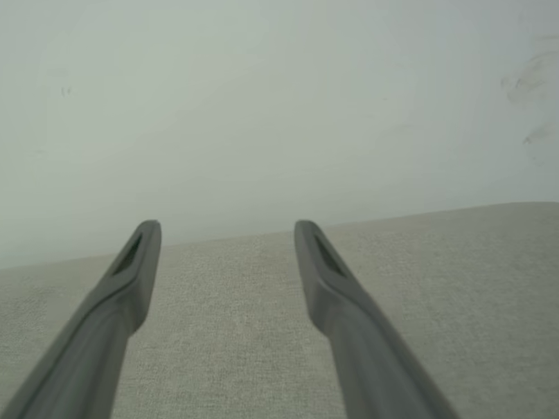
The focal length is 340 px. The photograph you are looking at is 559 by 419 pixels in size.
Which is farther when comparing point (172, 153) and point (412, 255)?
point (172, 153)

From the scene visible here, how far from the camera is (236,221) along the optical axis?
2.130ft

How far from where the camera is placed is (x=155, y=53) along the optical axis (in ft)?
1.715

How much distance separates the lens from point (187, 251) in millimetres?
466

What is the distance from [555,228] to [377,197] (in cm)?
26.8

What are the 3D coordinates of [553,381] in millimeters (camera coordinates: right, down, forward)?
(177, 111, 239)

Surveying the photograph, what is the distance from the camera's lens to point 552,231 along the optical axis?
15.56 inches

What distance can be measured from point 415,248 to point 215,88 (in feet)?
1.252

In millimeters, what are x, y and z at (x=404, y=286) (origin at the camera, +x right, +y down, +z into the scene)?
(115, 71, 335)

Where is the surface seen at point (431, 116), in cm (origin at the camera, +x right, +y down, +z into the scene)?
(24.0, -14.8, 58.2)

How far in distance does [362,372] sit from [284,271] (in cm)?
31.3

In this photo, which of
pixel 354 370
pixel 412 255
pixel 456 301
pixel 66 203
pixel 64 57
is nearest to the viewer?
pixel 354 370

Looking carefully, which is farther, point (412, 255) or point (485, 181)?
point (485, 181)

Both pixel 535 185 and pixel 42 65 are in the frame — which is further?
pixel 535 185

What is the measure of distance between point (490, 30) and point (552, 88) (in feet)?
0.449

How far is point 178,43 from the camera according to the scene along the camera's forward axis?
51.9cm

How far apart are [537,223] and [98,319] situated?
477 millimetres

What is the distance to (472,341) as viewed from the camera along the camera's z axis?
0.272 meters

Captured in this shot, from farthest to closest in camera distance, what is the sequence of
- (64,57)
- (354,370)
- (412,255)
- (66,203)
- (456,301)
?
(66,203)
(64,57)
(412,255)
(456,301)
(354,370)

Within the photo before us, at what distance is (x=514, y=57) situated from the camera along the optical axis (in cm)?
55.0

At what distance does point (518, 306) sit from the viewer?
0.983 ft

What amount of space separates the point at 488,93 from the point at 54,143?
0.741 meters

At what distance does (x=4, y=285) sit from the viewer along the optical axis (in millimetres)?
446
